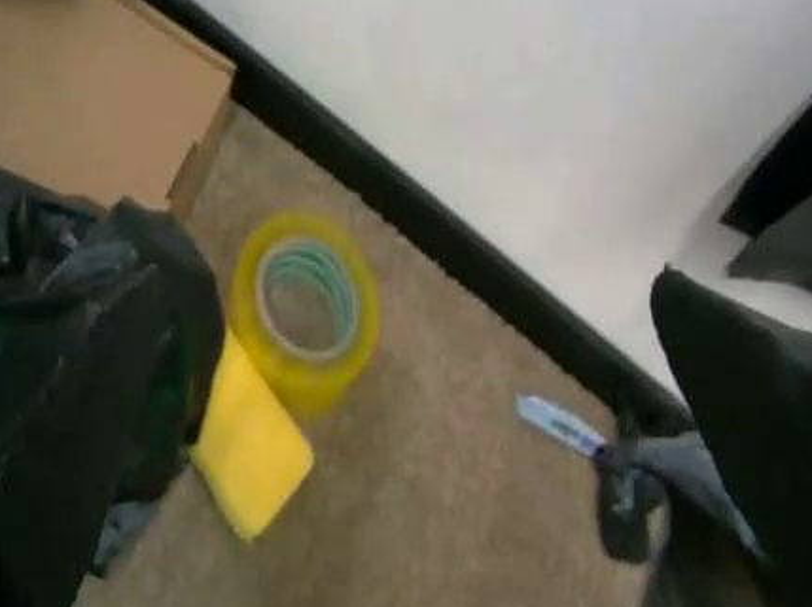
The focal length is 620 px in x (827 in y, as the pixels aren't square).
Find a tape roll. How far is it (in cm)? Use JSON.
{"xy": [305, 250], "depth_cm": 51.8}
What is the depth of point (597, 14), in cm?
42.4
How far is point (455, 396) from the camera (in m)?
0.559
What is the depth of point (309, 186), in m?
0.584
